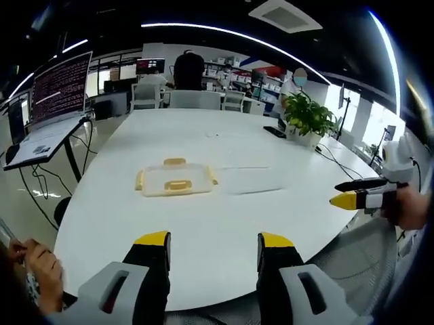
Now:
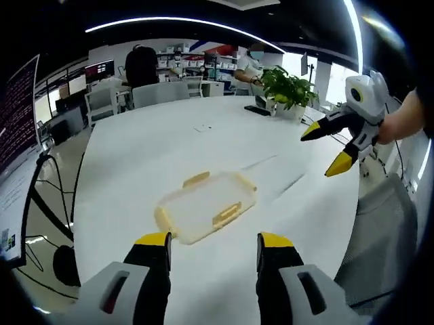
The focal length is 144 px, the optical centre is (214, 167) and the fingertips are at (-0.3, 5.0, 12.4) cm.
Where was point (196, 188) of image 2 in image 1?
[173, 169]
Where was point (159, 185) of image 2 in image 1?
[152, 160]
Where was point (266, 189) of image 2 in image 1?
[228, 186]
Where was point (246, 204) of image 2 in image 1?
[200, 188]
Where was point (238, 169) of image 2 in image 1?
[216, 166]
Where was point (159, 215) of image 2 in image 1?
[139, 175]
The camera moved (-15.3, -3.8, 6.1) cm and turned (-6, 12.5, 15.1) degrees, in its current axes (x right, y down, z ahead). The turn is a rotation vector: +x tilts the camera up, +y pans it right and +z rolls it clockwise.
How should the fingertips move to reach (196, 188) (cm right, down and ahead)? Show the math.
Match in image 1: (173, 169)
Lens distortion: small
Corrected for the turn = (173, 169) rotated by (6, -12.5, -15.1) degrees = (137, 170)
Shift in x = 137 − 196 = -59 px
Pixels from centre = 137 − 214 = -77 px
Depth = (focal length × move right − pixels from centre × move ahead) ÷ shift = (144 × (-15.3) − (-77) × 6.1) ÷ (-59) = (-2203.2 − (-469.7)) ÷ (-59) = -1733.5 ÷ (-59) = 29.4 cm
Right of the camera = (x − centre x) × depth ÷ focal length = (196 − 214) × 29.4 ÷ 144 = -3.7 cm
Down from the camera = (y − centre y) × depth ÷ focal length = (188 − 167) × 29.4 ÷ 144 = 4.3 cm
From the fingertips = (right, down, depth) − fingertips = (-3.7, 4.3, 29.4) − (-0.3, 5.0, 12.4) = (-3.4, -0.7, 17.0) cm
Would the fingertips close on that exact spot? no
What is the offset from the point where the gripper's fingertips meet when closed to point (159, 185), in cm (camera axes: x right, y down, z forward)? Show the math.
Match in image 1: (152, 160)
Lens distortion: too large to triangulate
Depth ≈ 29.5 cm
Right of the camera ≈ -12.0 cm
Down from the camera ≈ 3.8 cm
From the fingertips = (right, down, depth) − fingertips = (-12.0, 3.8, 29.5) − (-0.3, 5.0, 12.4) = (-11.7, -1.2, 17.1) cm
Would the fingertips close on that exact spot? no
